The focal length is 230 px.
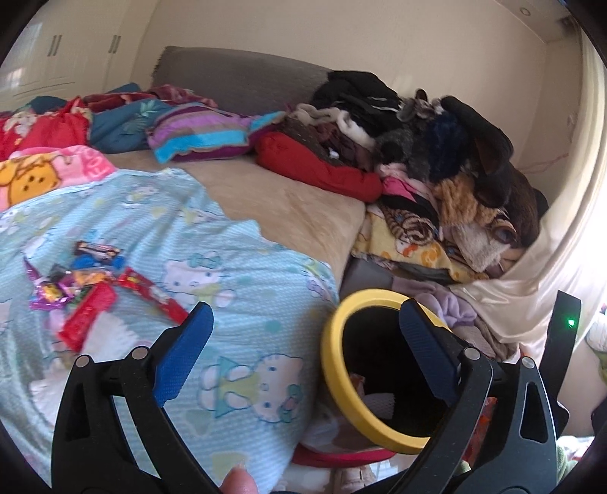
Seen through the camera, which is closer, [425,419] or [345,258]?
[425,419]

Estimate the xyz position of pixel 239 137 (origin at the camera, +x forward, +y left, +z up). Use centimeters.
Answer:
(77.5, 23.4, 38.3)

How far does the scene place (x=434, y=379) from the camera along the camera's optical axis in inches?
2.62

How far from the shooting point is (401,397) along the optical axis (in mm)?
348

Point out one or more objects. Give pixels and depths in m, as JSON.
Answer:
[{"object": "yellow-rimmed black bin", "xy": [334, 364], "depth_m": 0.221}]

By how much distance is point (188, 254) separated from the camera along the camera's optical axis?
321 millimetres

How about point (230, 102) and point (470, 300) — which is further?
point (230, 102)

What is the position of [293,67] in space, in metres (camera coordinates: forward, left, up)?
(1.265, 0.068, 1.187)

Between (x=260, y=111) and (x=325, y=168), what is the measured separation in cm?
87.3

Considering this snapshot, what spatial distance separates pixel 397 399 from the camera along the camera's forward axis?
1.152 ft

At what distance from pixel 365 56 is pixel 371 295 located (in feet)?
5.549

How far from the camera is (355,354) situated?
420mm

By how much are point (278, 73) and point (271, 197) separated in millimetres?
1204

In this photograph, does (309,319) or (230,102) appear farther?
(230,102)

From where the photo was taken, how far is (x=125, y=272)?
230 mm

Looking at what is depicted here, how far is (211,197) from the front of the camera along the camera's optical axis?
0.513 metres

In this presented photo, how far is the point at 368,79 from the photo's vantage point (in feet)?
3.124

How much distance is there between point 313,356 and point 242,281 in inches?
5.50
